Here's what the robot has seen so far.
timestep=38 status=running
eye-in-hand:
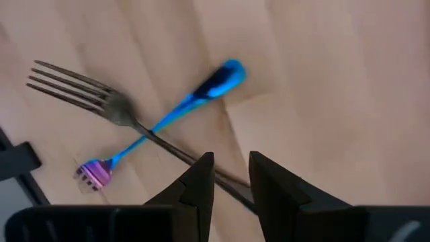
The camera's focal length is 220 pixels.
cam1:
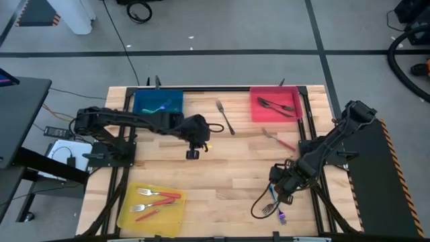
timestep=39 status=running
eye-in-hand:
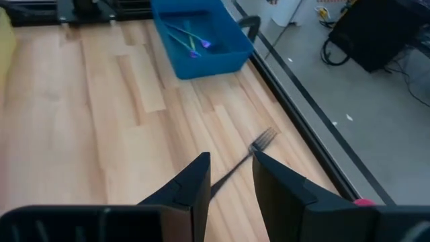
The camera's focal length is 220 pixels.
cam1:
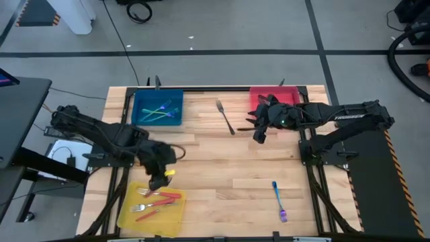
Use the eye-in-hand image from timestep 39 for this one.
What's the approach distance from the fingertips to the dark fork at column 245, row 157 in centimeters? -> 26.5 centimeters.
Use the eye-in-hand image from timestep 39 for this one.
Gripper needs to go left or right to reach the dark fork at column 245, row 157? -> Right.
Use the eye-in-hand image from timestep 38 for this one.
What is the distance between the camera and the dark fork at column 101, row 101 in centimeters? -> 16.5 centimeters.
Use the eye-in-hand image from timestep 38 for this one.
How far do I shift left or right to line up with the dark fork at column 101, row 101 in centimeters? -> Left 9.6 centimeters.
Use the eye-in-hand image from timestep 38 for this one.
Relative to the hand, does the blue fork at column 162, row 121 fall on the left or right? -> Left.
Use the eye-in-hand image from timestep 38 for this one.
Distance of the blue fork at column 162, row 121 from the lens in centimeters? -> 16.4 centimeters.
